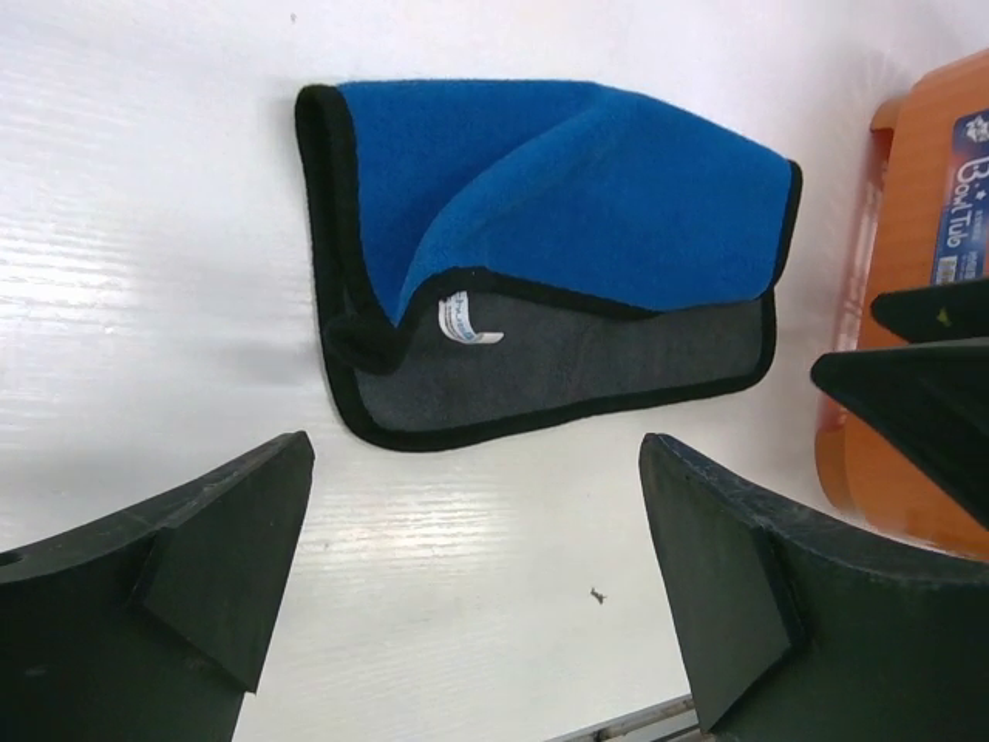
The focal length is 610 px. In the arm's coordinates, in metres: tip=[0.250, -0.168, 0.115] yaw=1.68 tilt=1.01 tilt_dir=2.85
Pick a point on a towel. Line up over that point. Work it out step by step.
Towel: at (544, 254)
Spot straight below the gripper: (340, 422)
Error right in the picture ≈ 0.093 m
Error up in the picture ≈ 0.075 m
Picture right, in the arm's axes = (cos(yaw), sin(yaw)) = (cos(1.68), sin(1.68)) = (-0.109, 0.994)
Picture up, in the arm's axes = (-sin(yaw), cos(yaw)) = (-0.994, -0.109)
Move = error right × picture right + error up × picture up = 0.093 × (-0.109, 0.994) + 0.075 × (-0.994, -0.109) = (-0.085, 0.084) m
New position = tip + move = (0.250, -0.168) + (-0.085, 0.084) = (0.165, -0.084) m
Length of the move = √((-0.085)² + 0.084²) = 0.120 m
Lined up to begin with (within 0.02 m)? 0.120 ≥ 0.02, so no
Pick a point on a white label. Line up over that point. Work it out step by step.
White label: at (455, 313)
Spot straight below the gripper: (340, 422)
Error right in the picture ≈ 0.037 m
Error up in the picture ≈ 0.043 m
Picture right, in the arm's axes = (cos(yaw), sin(yaw)) = (cos(1.68), sin(1.68)) = (-0.109, 0.994)
Picture up, in the arm's axes = (-sin(yaw), cos(yaw)) = (-0.994, -0.109)
Move = error right × picture right + error up × picture up = 0.037 × (-0.109, 0.994) + 0.043 × (-0.994, -0.109) = (-0.047, 0.032) m
New position = tip + move = (0.250, -0.168) + (-0.047, 0.032) = (0.203, -0.136) m
Length of the move = √((-0.047)² + 0.032²) = 0.057 m
Lined up to begin with (within 0.02 m)? 0.057 ≥ 0.02, so no
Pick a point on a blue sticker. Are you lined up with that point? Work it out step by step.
Blue sticker: at (960, 255)
Spot straight below the gripper: (340, 422)
Error right in the picture ≈ 0.361 m
Error up in the picture ≈ 0.092 m
Picture right, in the arm's axes = (cos(yaw), sin(yaw)) = (cos(1.68), sin(1.68)) = (-0.109, 0.994)
Picture up, in the arm's axes = (-sin(yaw), cos(yaw)) = (-0.994, -0.109)
Move = error right × picture right + error up × picture up = 0.361 × (-0.109, 0.994) + 0.092 × (-0.994, -0.109) = (-0.131, 0.349) m
New position = tip + move = (0.250, -0.168) + (-0.131, 0.349) = (0.119, 0.181) m
Length of the move = √((-0.131)² + 0.349²) = 0.373 m
Lined up (within 0.02 m)? 0.373 ≥ 0.02, so no
